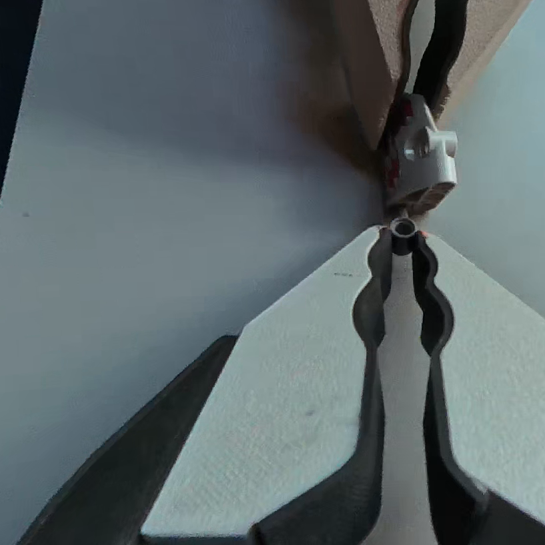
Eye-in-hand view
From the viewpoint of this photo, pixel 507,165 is 16 centimeters away.
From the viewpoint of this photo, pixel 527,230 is 15 centimeters away.
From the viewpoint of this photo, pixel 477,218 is 15 centimeters away.
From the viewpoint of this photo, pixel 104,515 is 7 centimeters away.
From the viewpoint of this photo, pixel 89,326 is 16 centimeters away.
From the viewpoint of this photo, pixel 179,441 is 8 centimeters away.
